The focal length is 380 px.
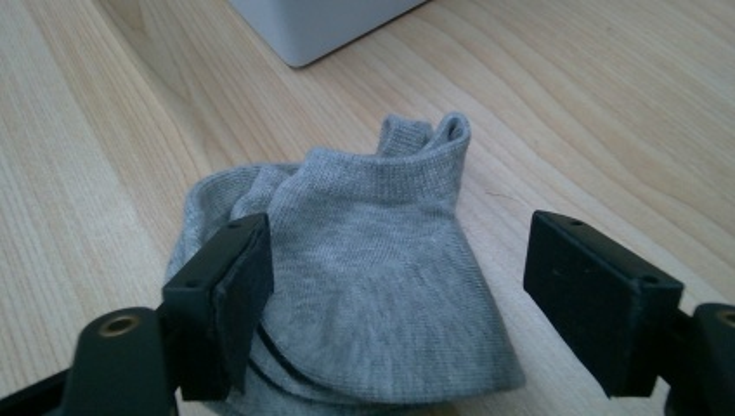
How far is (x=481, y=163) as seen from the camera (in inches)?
5.73

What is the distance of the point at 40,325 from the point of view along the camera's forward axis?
12.1 cm

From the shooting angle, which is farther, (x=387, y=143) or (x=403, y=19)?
(x=403, y=19)

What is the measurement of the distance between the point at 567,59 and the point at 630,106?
0.108 feet

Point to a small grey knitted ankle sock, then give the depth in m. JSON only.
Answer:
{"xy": [373, 286], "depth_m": 0.096}

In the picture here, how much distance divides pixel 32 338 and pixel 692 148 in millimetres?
246

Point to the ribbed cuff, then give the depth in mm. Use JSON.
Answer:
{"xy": [425, 137], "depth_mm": 123}

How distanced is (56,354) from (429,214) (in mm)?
124

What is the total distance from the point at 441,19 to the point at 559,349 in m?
0.148

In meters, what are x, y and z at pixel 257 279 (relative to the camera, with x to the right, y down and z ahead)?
(-0.023, 0.015, 0.079)

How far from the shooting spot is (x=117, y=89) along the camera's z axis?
0.525 ft

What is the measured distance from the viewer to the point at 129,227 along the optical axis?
0.135 m

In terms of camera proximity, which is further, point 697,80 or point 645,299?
point 697,80

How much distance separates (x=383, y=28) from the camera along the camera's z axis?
17.4 cm

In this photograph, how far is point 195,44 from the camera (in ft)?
0.560

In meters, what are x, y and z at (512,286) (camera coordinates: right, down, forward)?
(0.049, 0.027, 0.126)

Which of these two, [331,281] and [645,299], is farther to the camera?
[331,281]

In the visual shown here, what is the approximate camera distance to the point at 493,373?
84 millimetres

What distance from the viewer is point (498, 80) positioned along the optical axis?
0.531ft
